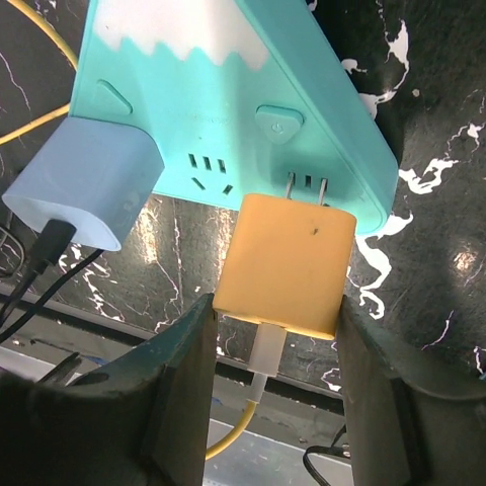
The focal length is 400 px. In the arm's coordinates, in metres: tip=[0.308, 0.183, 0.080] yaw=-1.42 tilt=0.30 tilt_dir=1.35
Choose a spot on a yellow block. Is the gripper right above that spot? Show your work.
Yellow block: pixel (289, 255)
Where the gripper would land: (277, 299)
Error right in the image: about 0.005 m
Error up in the image: about 0.026 m
Image right, in the arm's axes = (cos(yaw), sin(yaw)) = (cos(-1.42), sin(-1.42)) = (0.150, -0.989)
Image up, in the arm's axes = (-sin(yaw), cos(yaw)) = (0.989, 0.150)
Move = error right * image right + error up * image up = 0.005 * (0.150, -0.989) + 0.026 * (0.989, 0.150) = (0.026, -0.001) m
Target = tip + move = (0.308, 0.183) + (0.026, -0.001) = (0.334, 0.182) m
Length of the move = sqrt(0.026^2 + (-0.001)^2) = 0.026 m
Lined up (within 0.02 m)? 0.026 >= 0.02, so no
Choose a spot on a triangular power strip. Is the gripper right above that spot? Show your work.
Triangular power strip: pixel (241, 91)
Where the gripper would land: (277, 299)
Error right in the image: about -0.019 m
Error up in the image: about 0.067 m
Image right, in the arm's axes = (cos(yaw), sin(yaw)) = (cos(-1.42), sin(-1.42)) = (0.150, -0.989)
Image up, in the arm's axes = (-sin(yaw), cos(yaw)) = (0.989, 0.150)
Move = error right * image right + error up * image up = -0.019 * (0.150, -0.989) + 0.067 * (0.989, 0.150) = (0.063, 0.029) m
Target = tip + move = (0.308, 0.183) + (0.063, 0.029) = (0.371, 0.212) m
Length of the move = sqrt(0.063^2 + 0.029^2) = 0.069 m
Lined up (within 0.02 m)? 0.069 >= 0.02, so no
